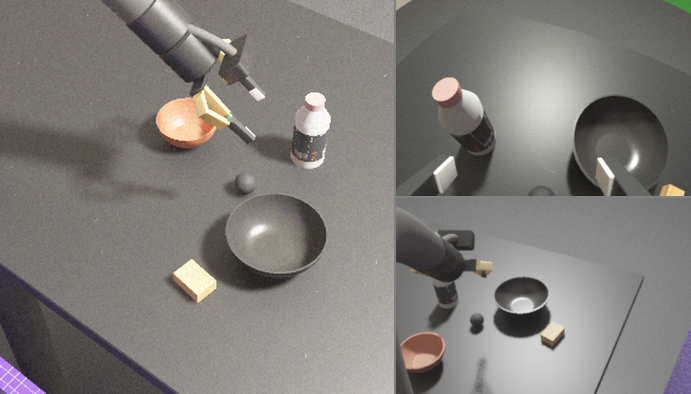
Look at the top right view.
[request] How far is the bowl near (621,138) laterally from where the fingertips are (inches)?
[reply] 5.4 to the right
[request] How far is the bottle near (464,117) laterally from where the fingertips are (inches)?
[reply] 2.8 to the left
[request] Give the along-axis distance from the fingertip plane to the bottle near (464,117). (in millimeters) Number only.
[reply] 81
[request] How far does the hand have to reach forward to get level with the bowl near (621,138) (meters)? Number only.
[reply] 0.159
